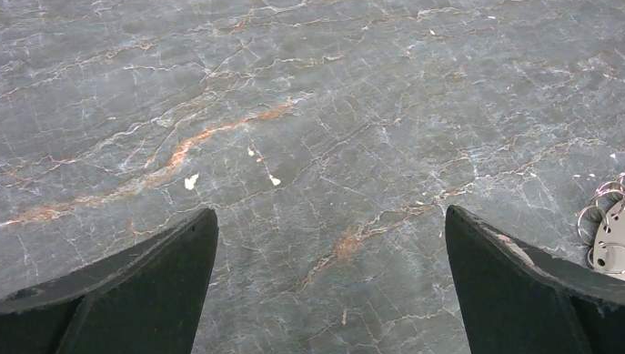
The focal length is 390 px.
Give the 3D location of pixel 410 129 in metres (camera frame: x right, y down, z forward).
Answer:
(0.064, -0.031, 0.253)

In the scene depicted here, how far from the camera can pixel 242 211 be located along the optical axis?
0.22 m

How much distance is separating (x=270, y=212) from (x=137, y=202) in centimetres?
7.3

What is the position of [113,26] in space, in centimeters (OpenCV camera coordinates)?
(-14.4, -10.9, 28.8)

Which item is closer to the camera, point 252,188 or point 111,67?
point 252,188

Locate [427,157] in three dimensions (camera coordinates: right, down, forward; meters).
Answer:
(0.072, -0.012, 0.243)

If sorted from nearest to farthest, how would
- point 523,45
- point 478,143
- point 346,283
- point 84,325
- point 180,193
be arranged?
1. point 84,325
2. point 346,283
3. point 180,193
4. point 478,143
5. point 523,45

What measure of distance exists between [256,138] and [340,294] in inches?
4.18

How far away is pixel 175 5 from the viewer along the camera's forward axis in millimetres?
303

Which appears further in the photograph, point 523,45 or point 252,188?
point 523,45

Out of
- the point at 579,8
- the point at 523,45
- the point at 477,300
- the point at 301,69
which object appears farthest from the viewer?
the point at 579,8

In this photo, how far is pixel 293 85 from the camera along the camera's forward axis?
0.878 feet

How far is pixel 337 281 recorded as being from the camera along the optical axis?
0.667 ft

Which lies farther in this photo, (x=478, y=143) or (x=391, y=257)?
(x=478, y=143)

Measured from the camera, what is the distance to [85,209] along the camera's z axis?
0.716ft

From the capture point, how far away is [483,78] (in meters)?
0.28

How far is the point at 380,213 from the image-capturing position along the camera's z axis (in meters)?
0.22

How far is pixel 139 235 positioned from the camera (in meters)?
0.21

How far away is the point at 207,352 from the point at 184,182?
0.09 m

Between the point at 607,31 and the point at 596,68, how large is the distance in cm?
5.3

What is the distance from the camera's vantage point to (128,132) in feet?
0.80

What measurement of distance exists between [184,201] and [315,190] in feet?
0.24

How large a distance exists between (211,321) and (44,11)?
0.857 feet
